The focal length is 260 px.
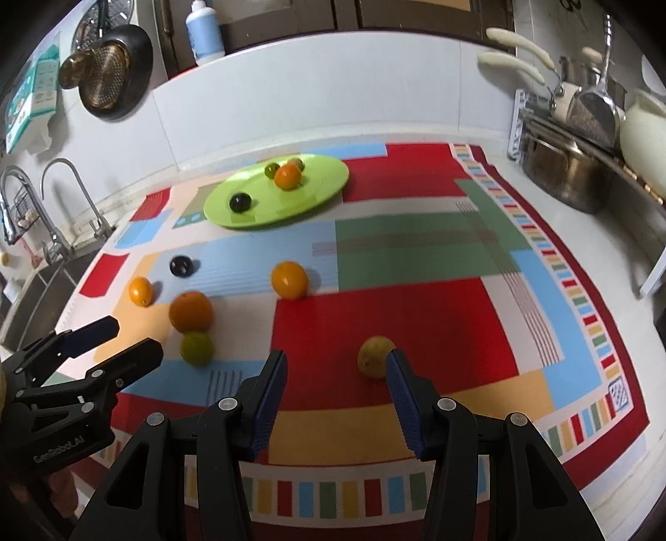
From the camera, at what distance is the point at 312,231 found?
0.28m

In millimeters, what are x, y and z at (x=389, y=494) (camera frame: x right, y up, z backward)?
(31, -123, -112)

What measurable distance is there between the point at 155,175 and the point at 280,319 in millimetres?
508

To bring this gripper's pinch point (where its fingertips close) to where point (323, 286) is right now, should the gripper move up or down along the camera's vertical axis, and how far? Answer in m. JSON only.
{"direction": "up", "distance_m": 0.036}

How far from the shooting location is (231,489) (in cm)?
4.1

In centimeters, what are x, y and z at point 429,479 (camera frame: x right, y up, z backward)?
(5.6, -11.6, -11.4)

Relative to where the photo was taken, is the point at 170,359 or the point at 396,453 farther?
the point at 170,359

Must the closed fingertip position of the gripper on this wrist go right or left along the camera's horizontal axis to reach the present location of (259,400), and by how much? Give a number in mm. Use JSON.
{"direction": "left", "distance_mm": 27}

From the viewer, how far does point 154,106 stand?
31.5 centimetres

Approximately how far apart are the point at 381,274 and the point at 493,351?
11.9 centimetres

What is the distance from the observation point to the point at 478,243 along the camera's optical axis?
0.24m

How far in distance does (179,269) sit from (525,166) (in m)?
0.59

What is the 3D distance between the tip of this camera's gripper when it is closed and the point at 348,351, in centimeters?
5.4

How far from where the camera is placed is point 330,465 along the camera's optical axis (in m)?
0.13

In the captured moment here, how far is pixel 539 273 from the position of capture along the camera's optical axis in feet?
0.68

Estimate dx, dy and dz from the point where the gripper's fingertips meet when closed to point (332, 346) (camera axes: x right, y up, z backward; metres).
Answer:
(-0.004, -0.008, -0.057)

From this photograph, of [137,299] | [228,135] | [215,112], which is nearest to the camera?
[137,299]

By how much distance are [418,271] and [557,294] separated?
6.03 inches

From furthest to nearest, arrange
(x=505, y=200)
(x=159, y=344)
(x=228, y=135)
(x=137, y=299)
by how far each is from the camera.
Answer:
(x=228, y=135), (x=505, y=200), (x=137, y=299), (x=159, y=344)

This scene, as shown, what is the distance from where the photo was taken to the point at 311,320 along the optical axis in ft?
0.67

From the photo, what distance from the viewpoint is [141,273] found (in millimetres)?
281

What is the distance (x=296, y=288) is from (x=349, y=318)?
0.05 m

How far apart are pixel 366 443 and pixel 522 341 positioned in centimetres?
14.5

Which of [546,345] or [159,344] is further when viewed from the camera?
[546,345]

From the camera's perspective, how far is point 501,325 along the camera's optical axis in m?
0.18

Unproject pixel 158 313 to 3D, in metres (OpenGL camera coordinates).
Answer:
(-0.192, -0.029, -0.227)

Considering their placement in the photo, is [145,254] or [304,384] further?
[145,254]
